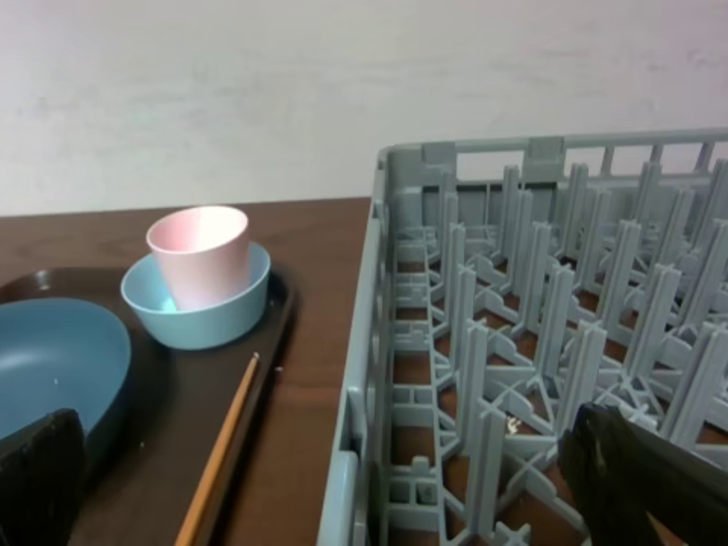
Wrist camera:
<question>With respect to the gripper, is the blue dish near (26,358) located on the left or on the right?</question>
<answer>Left</answer>
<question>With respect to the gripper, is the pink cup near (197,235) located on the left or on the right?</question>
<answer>Left</answer>
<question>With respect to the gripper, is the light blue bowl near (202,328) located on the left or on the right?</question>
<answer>Left</answer>
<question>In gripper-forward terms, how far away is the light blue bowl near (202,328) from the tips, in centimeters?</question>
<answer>24.0cm</answer>
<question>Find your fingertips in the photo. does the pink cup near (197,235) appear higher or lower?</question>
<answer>Higher</answer>
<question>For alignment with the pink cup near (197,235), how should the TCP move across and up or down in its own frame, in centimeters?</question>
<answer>9.7cm left / 6.6cm down</answer>
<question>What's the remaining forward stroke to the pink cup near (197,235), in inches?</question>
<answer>11.6in</answer>
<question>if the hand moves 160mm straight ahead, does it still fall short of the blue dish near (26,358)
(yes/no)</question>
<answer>Yes</answer>
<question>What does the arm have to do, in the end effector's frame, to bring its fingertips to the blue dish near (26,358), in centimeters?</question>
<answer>22.7cm left / 14.8cm down / 24.3cm forward</answer>
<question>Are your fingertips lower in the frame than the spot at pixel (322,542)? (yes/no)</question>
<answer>No</answer>
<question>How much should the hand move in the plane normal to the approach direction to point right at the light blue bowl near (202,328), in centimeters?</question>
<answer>8.6cm left / 11.8cm down</answer>
